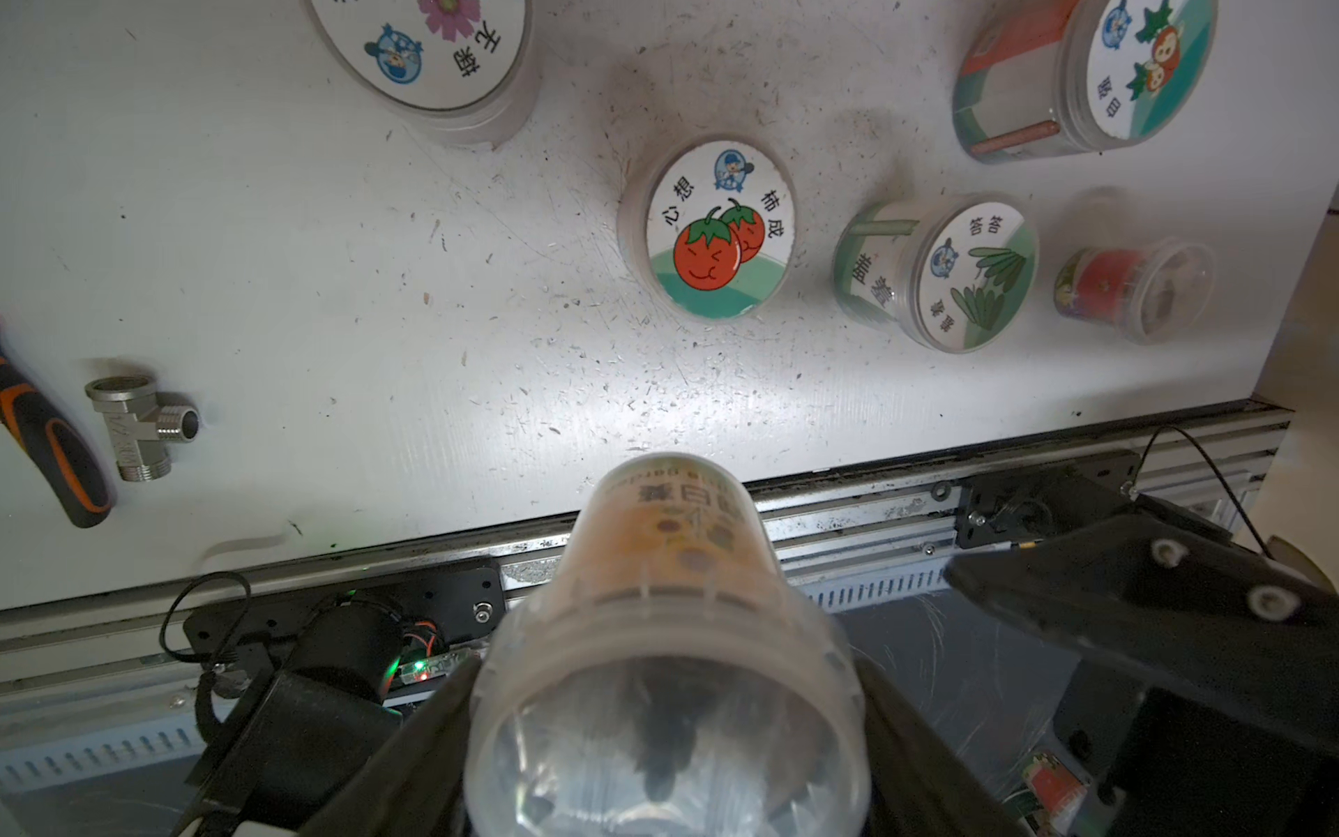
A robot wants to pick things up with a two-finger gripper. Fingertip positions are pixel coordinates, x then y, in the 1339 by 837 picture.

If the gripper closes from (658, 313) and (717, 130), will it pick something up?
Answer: Yes

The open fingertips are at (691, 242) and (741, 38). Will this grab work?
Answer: No

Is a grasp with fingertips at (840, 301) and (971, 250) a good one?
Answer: No

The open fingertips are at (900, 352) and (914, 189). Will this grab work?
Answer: Yes

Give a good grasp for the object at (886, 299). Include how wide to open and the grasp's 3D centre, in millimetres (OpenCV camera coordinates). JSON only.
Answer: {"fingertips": [[916, 347], [960, 187]], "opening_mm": 90, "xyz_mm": [167, -85, 290]}

